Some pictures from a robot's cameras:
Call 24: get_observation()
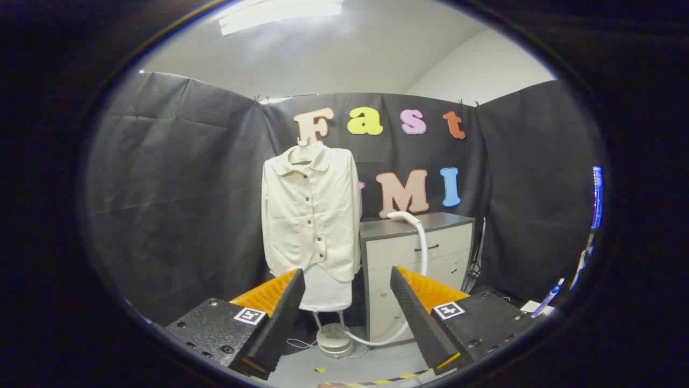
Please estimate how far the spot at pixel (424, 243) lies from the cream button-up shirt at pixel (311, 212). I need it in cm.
45.2
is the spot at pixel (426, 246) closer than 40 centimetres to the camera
No
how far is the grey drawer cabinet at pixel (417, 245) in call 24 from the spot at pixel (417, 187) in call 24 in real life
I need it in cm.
55.4
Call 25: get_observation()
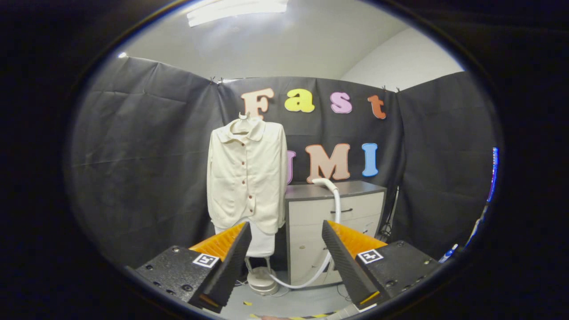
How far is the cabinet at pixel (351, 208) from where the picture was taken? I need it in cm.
62.0
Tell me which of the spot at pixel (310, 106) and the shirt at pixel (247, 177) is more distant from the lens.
spot at pixel (310, 106)
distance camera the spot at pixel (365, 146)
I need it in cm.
104.1
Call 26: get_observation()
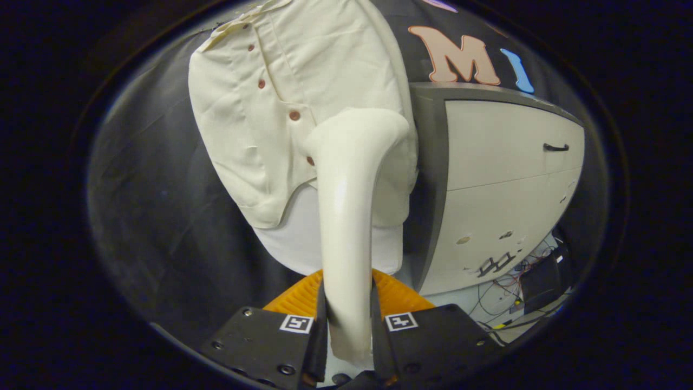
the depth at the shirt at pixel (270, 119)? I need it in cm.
20.2
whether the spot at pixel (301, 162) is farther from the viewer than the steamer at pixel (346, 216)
Yes
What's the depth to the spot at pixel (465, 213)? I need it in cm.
27.0
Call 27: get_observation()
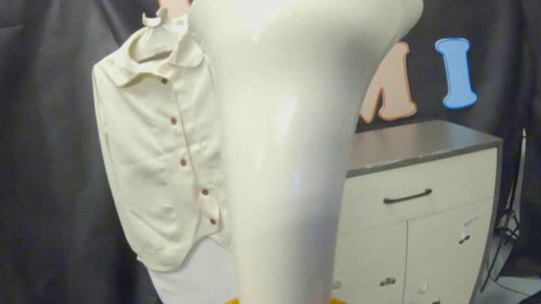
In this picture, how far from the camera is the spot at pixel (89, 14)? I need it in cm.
81.4
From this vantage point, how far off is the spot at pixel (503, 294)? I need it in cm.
101.9
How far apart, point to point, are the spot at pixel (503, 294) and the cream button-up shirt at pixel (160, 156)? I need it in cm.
161.9
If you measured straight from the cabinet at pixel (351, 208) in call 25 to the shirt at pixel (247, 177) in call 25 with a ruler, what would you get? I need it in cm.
51.8
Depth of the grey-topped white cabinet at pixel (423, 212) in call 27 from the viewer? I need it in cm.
61.0
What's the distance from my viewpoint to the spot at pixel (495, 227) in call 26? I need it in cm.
29.3
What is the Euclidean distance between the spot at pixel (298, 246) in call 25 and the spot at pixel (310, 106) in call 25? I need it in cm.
106.8
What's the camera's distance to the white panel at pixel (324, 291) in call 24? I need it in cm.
64.8
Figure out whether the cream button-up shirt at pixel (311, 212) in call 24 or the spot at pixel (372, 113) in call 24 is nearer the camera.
cream button-up shirt at pixel (311, 212) in call 24
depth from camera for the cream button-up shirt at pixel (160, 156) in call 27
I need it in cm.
64.0
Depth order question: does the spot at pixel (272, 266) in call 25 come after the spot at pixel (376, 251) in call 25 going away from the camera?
Yes
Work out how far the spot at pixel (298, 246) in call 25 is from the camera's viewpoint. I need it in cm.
64.1
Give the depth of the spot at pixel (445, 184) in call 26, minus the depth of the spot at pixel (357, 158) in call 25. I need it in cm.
-82.9
